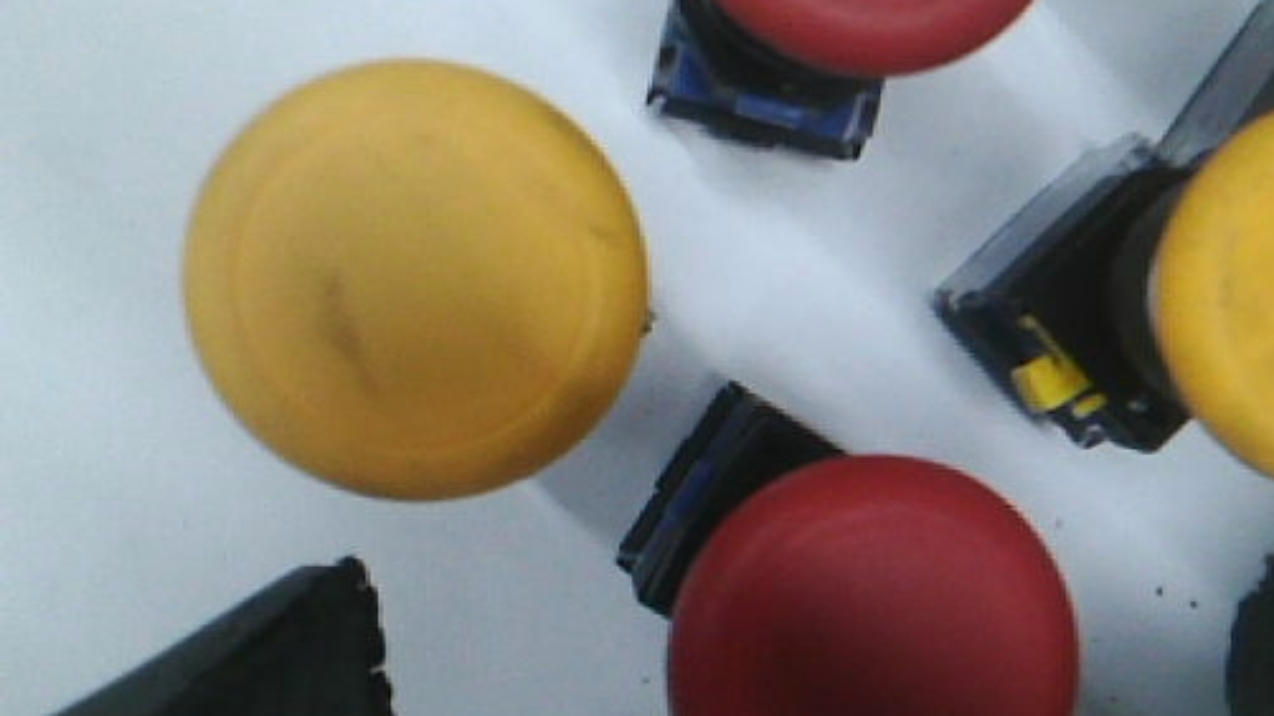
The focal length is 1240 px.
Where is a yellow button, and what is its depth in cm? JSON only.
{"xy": [420, 278], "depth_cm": 10.5}
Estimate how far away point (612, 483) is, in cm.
18.2
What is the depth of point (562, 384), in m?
0.107
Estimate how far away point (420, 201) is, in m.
0.105
